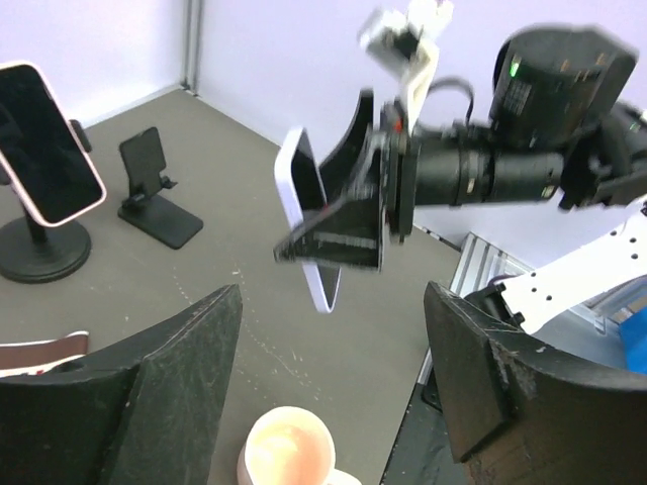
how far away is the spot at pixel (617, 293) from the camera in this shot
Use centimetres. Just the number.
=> 75.8
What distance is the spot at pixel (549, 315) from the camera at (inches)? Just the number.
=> 18.9
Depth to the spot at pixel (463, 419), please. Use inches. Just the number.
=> 4.1
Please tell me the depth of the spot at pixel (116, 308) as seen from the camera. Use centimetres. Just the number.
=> 50.7
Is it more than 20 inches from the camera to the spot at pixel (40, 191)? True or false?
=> False.
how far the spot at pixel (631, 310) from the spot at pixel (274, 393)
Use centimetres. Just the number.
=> 72.0
